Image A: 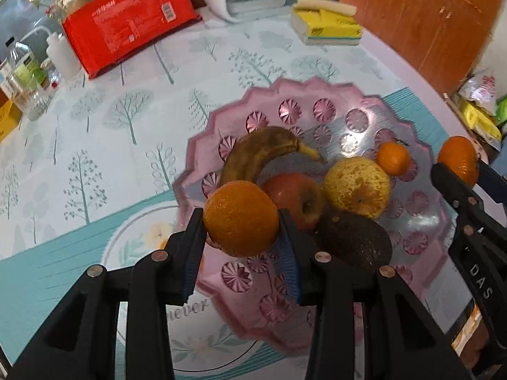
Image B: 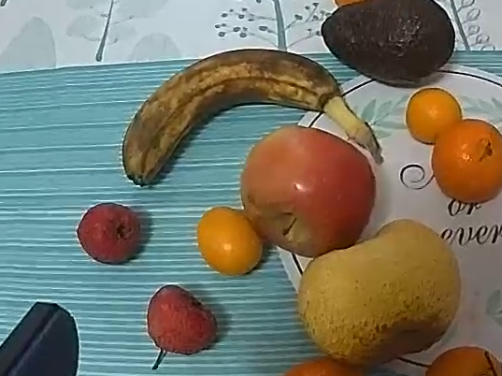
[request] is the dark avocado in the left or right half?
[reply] Right.
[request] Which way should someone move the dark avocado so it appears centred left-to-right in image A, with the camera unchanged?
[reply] Left.
